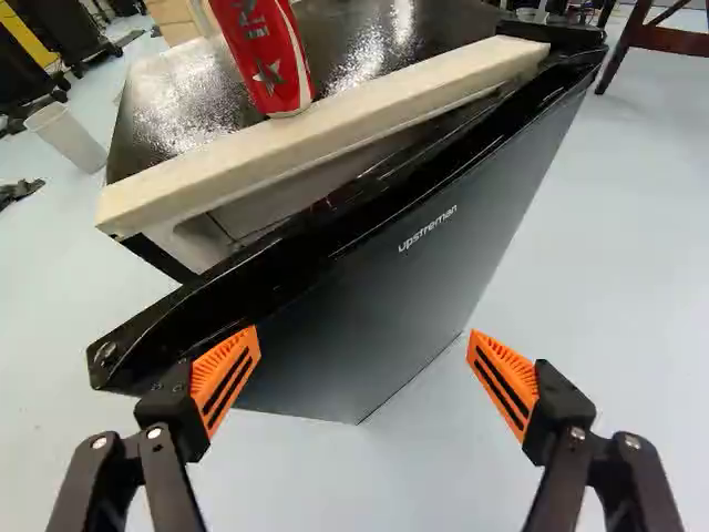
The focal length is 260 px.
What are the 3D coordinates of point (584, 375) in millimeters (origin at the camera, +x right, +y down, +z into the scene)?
(656, 292, 786)

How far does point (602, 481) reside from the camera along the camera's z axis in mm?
100

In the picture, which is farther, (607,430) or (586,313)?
(586,313)

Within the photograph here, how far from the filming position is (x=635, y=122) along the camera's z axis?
4.311ft

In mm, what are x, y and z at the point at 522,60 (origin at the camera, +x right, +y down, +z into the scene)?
(150, -207, 248)

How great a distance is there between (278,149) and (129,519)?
1.167 metres

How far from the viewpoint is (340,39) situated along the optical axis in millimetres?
320

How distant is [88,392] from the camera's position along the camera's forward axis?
0.986 metres

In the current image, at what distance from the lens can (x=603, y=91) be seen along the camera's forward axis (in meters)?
1.453

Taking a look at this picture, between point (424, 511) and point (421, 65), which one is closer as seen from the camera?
point (421, 65)

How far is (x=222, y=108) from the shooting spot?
0.271 m

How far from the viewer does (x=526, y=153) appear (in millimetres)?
272

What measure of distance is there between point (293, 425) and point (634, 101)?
2310 millimetres

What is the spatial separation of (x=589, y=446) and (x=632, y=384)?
984mm

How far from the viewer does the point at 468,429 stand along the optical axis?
2.500 ft

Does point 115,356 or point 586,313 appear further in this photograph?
point 586,313

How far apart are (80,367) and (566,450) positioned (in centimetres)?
158.9

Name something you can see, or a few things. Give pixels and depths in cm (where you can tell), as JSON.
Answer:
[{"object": "red can", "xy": [268, 60], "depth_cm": 20.1}, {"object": "fridge door", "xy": [387, 293]}]
